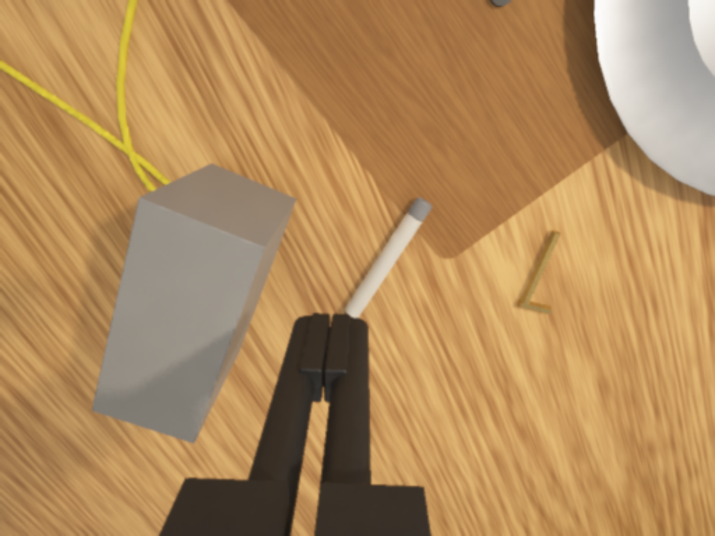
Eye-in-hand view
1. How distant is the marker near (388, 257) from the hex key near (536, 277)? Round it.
0.10 m
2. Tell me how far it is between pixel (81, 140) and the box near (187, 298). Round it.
0.15 m
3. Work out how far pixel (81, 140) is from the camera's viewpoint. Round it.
0.27 m
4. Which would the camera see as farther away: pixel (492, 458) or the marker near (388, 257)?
pixel (492, 458)
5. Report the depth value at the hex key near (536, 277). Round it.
0.29 m
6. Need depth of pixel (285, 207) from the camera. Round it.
0.25 m
